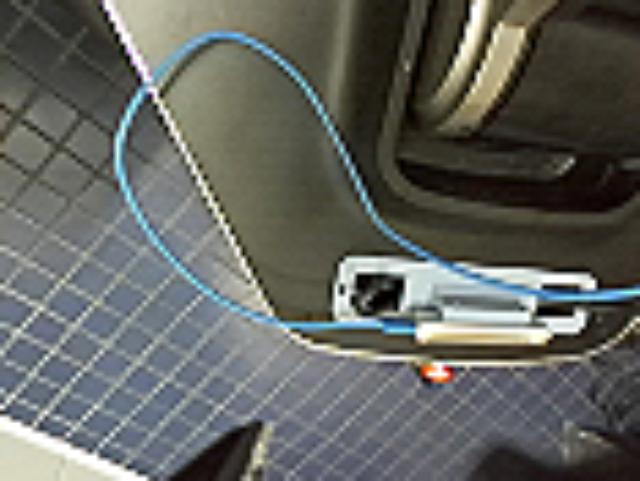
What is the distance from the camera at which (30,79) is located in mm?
558

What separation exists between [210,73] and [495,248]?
23.5cm

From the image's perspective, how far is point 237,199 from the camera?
0.32m

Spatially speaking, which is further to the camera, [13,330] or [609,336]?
[13,330]

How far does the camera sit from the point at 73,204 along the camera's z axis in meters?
0.62

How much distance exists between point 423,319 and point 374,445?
0.61 m

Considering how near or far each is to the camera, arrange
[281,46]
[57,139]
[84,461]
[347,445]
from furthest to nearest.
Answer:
[347,445] > [84,461] > [57,139] > [281,46]

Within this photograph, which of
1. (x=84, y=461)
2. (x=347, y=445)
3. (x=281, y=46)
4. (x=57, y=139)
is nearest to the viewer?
(x=281, y=46)

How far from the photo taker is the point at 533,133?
0.27 m

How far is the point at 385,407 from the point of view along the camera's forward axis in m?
0.84

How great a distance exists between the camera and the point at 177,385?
744 mm

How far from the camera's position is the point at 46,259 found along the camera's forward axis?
0.64 m

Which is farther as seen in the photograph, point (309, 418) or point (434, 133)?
point (309, 418)

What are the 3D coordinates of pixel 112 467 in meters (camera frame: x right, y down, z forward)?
(-0.319, 0.350, 0.748)

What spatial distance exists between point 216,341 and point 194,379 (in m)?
0.07

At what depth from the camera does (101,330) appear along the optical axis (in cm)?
68.9

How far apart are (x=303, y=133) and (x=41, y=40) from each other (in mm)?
401

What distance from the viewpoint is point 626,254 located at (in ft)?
1.28

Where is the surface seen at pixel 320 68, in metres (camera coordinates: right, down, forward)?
(0.000, -0.108, 0.310)

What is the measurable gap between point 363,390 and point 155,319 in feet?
1.17

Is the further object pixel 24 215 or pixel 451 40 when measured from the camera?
pixel 24 215

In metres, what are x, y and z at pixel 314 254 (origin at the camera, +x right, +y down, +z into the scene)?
(-0.004, 0.010, 0.343)

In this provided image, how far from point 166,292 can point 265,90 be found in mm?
452
